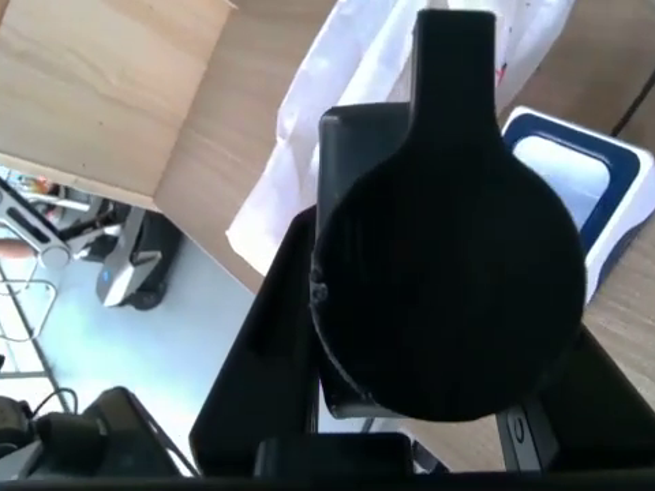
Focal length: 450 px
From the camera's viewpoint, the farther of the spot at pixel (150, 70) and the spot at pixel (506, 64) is the spot at pixel (150, 70).
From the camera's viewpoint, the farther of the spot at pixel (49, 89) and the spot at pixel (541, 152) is the spot at pixel (49, 89).
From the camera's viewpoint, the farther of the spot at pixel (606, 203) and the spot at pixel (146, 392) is the spot at pixel (146, 392).
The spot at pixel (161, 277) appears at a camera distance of 198.5 cm.
